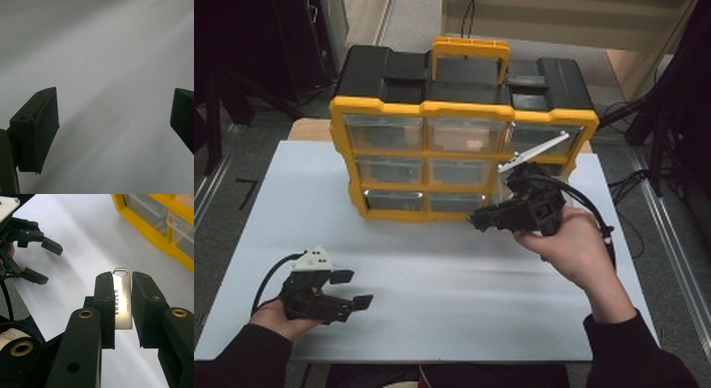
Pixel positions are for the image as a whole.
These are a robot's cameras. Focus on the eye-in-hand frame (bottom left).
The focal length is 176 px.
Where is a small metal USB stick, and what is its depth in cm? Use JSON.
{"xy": [123, 298], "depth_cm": 10.3}
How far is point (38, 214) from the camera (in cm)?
44.5
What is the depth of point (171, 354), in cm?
7.2
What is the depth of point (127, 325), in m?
0.102
